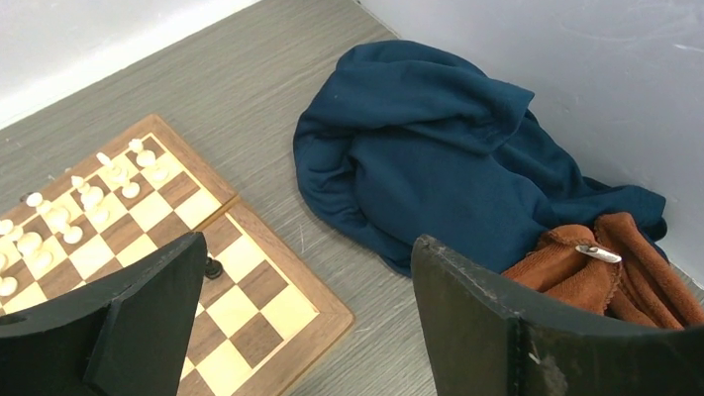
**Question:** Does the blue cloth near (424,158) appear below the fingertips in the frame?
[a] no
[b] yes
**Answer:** a

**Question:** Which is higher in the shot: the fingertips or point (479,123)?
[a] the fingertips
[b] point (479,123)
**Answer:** b

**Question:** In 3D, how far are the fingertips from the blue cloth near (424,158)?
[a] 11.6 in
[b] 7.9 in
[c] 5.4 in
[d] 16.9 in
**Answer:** b

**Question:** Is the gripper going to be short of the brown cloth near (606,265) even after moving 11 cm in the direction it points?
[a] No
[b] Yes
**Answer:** a

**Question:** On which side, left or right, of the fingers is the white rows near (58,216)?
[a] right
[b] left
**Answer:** b

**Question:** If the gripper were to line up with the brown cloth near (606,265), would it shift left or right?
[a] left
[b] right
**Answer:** b

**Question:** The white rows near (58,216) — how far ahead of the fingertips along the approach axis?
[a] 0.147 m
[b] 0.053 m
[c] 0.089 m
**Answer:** a

